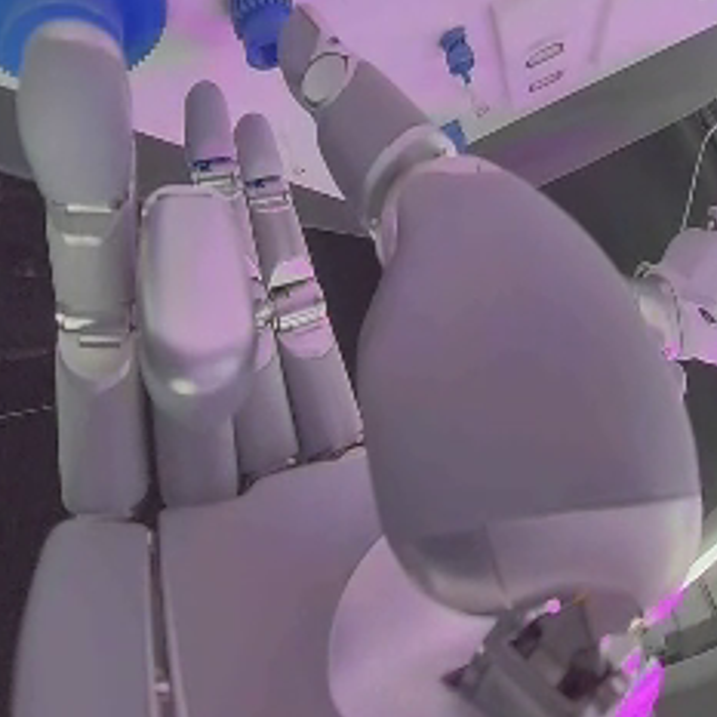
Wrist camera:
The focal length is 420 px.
depth reading for the spot at 629,109 = 0.365 m
depth reading for the spot at 506,41 = 0.170 m
depth reading for the spot at 681,26 = 0.197 m
depth reading for the spot at 595,26 = 0.181 m
depth reading for the spot at 623,106 = 0.350 m
